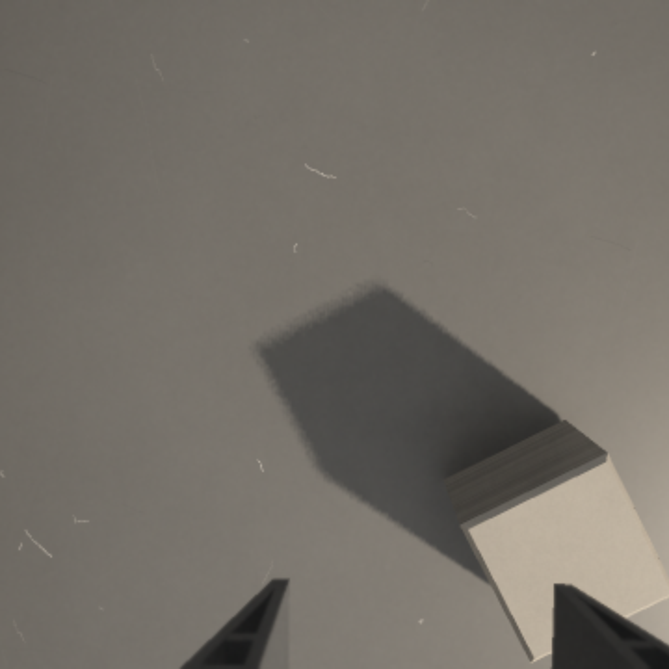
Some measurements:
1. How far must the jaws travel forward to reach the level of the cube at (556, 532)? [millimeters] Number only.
74
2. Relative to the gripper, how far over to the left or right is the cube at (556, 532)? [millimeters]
right 40
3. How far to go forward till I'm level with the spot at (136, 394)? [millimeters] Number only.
114
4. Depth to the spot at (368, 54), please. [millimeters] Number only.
212
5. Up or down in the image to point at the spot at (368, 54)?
up
